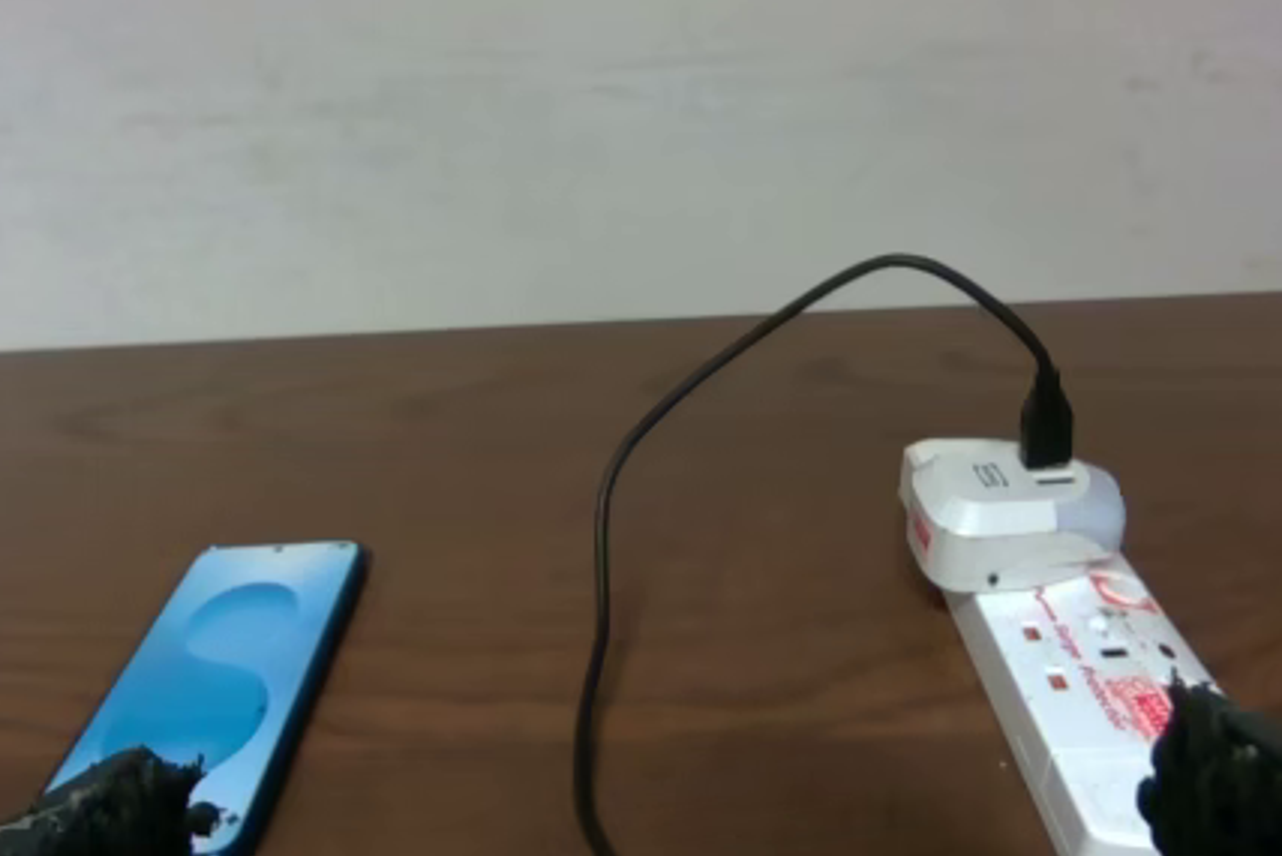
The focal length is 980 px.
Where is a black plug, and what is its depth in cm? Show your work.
Position in the image: (1043, 412)
Edges: (1046, 367), (1046, 467)
Apparent span = 467 - 367 = 100 px
Physical span ≈ 3.7 cm
Depth = focal length × physical span / apparent span = 980 × 3.7 / 100 = 36.3 cm
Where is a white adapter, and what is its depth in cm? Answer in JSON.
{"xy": [1076, 644], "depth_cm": 31.8}
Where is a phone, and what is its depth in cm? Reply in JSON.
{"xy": [208, 701], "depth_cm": 33.0}
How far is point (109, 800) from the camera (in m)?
0.08
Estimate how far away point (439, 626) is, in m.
0.37
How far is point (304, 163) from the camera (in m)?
0.58
